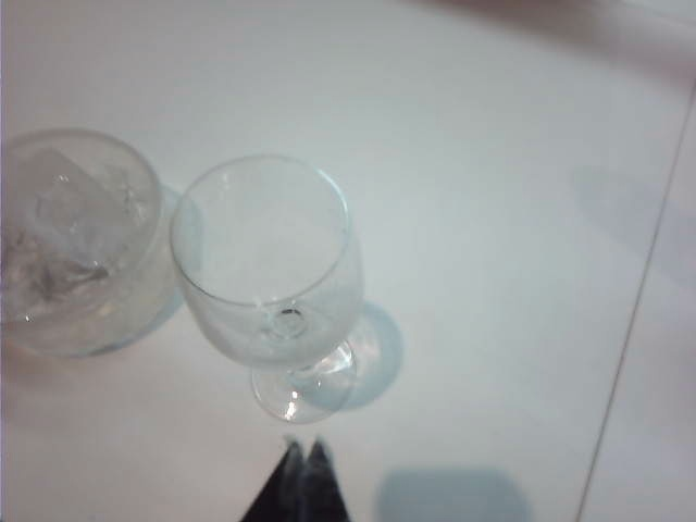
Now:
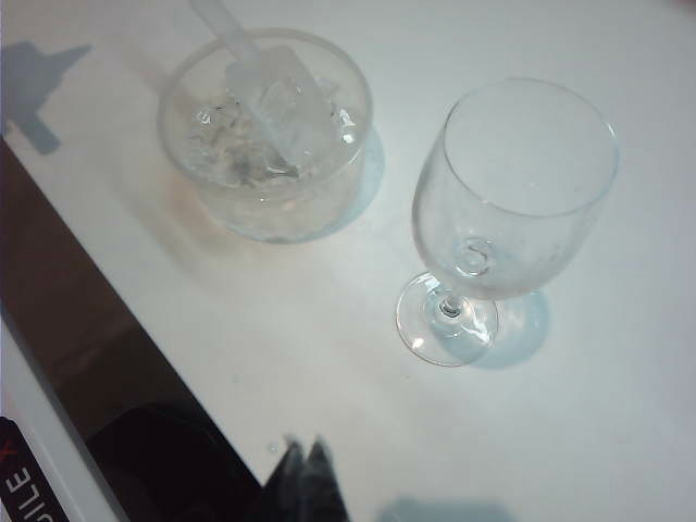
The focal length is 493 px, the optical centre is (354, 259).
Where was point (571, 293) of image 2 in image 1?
[414, 304]
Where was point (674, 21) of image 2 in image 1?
[437, 22]
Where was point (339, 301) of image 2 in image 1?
[191, 393]
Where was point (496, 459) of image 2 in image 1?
[388, 497]
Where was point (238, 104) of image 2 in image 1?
[15, 222]
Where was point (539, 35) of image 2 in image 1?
[321, 66]
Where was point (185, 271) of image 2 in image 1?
[8, 419]
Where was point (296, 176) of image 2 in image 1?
[105, 276]
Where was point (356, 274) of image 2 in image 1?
[201, 357]
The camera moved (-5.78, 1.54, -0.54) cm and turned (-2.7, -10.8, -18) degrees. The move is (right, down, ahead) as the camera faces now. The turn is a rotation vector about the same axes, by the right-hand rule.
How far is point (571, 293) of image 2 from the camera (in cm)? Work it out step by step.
Same point in image 1: (414, 304)
Lens distortion: small
With the camera's turn undone = (414, 304) rotated by (2.7, 10.8, 18) degrees = (496, 314)
Parallax in x = 496 − 571 = -75 px
Pixels from centre = 496 − 354 = 142 px
Depth = (focal length × move right − pixels from centre × move ahead) / parallax = (493 × (-5.78) − 142 × (-0.54)) / (-75) = (-2849.54 − (-76.68)) / (-75) = -2772.86 / (-75) = 37.0 cm
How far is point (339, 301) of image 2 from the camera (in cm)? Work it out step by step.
Same point in image 1: (191, 393)
Lens distortion: small
With the camera's turn undone = (191, 393) rotated by (2.7, 10.8, 18) degrees = (261, 323)
Parallax in x = 261 − 339 = -78 px
Pixels from centre = 261 − 354 = -93 px
Depth = (focal length × move right − pixels from centre × move ahead) / parallax = (493 × (-5.78) − (-93) × (-0.54)) / (-78) = (-2849.54 − 50.22) / (-78) = -2899.76 / (-78) = 37.2 cm
